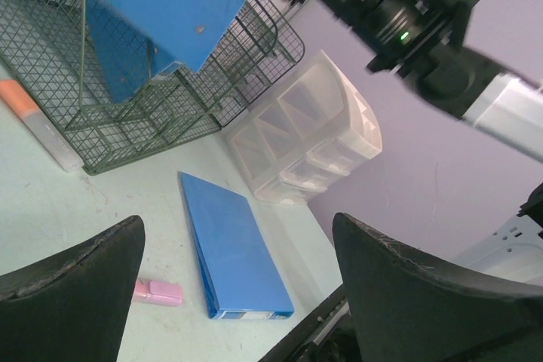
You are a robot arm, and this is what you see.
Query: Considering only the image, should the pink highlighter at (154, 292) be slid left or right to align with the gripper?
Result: right
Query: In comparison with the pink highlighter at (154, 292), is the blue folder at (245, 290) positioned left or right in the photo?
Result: right
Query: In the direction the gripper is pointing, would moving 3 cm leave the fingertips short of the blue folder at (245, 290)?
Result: yep
